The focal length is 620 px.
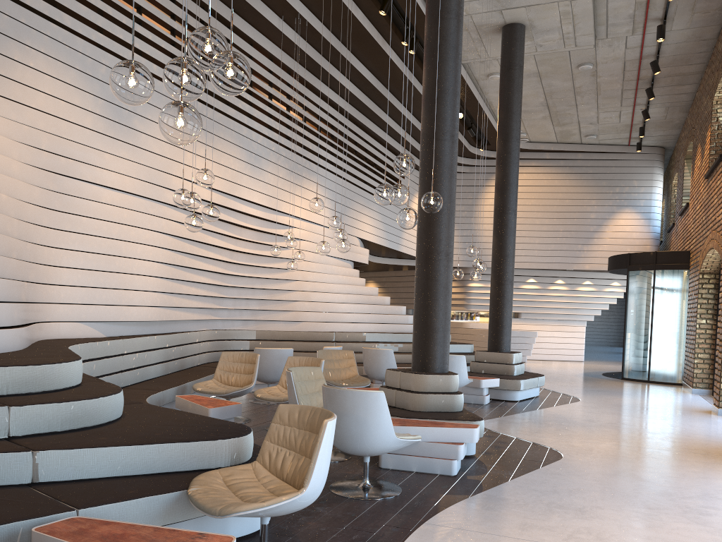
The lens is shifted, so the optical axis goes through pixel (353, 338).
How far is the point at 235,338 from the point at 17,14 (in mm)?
5870

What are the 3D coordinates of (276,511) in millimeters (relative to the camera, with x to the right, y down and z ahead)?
(-356, 799, 2876)

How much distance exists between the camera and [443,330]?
6.13m

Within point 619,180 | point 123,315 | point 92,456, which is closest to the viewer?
point 92,456

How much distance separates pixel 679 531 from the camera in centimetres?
382

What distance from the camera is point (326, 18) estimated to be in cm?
956

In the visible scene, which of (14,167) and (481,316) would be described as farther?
(481,316)

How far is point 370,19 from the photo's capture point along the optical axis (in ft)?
32.5

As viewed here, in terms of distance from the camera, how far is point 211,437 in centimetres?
349

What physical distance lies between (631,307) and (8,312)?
12.4 meters

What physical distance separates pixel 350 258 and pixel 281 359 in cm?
492

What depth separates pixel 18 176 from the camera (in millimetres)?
5553

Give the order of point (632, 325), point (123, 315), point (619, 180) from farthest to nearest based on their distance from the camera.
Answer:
point (619, 180)
point (632, 325)
point (123, 315)

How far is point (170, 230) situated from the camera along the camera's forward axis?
7.74 meters

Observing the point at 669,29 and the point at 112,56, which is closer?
the point at 112,56

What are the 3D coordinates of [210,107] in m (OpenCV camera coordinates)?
(-1.94, -3.12, 8.41)

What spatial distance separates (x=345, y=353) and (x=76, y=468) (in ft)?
18.1

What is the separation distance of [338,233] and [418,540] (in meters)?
4.39

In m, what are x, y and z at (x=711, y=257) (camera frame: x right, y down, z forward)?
(6.21, -1.39, 10.78)

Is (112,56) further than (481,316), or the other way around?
(481,316)

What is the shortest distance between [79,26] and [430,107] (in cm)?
359

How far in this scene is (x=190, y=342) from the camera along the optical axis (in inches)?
355

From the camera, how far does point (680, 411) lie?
911 centimetres
